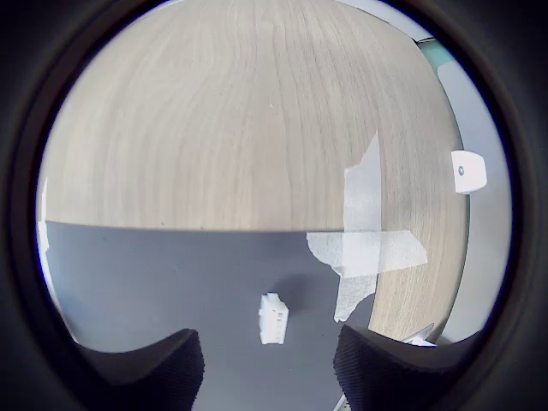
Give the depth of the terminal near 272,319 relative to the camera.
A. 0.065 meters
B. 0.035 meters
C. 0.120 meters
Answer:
C
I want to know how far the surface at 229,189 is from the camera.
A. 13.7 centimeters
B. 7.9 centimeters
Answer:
A
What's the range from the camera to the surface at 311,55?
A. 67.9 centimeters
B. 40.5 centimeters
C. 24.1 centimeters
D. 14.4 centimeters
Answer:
D
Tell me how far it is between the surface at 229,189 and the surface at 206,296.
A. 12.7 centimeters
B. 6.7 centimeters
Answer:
B
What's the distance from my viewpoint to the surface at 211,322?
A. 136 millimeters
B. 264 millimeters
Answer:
A
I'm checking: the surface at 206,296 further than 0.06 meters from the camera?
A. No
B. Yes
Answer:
B
